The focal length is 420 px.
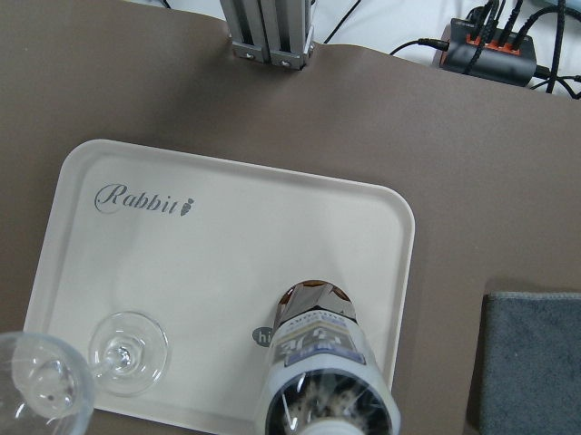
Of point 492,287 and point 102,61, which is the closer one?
point 492,287

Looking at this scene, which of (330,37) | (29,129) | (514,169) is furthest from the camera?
(330,37)

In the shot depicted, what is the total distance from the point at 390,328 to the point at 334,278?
0.203 feet

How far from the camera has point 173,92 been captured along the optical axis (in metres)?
0.383

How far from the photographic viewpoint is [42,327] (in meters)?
0.361

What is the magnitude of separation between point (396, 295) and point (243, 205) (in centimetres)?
15.1

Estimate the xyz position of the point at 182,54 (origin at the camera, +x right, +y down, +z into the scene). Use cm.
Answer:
(-10.0, -14.9, 38.7)

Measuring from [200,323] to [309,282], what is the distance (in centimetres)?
10.0

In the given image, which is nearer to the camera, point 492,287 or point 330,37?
point 492,287

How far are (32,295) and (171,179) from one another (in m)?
0.156

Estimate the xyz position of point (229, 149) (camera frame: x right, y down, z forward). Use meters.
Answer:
(-0.056, -0.060, 0.375)

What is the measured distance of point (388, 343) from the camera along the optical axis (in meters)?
0.348

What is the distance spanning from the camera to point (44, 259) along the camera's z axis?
36.7cm

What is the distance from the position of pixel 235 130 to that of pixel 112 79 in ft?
0.414

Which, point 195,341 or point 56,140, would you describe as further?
point 56,140

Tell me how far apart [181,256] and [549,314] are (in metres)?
0.308

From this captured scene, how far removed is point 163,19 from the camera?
1.285 ft

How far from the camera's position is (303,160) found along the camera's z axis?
371mm

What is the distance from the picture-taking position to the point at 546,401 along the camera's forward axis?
0.329 m

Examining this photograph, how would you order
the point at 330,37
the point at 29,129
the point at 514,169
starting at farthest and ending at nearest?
the point at 330,37, the point at 29,129, the point at 514,169

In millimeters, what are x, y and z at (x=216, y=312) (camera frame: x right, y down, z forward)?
(-64, 82, 358)

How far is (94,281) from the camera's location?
366 mm

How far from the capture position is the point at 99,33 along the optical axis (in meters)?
0.393
